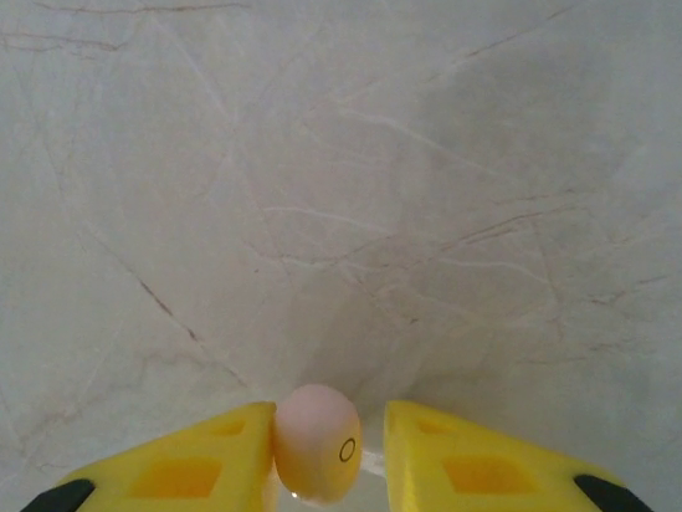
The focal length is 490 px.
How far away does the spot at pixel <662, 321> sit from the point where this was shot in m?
about 0.078 m
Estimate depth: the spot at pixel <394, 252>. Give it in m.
about 0.087 m
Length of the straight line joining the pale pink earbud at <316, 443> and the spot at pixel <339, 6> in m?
about 0.073 m
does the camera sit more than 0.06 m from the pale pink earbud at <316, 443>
yes
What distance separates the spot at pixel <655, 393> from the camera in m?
about 0.080 m
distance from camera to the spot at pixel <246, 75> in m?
about 0.087 m
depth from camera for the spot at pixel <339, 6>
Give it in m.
about 0.080 m
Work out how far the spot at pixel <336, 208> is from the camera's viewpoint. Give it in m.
about 0.088 m
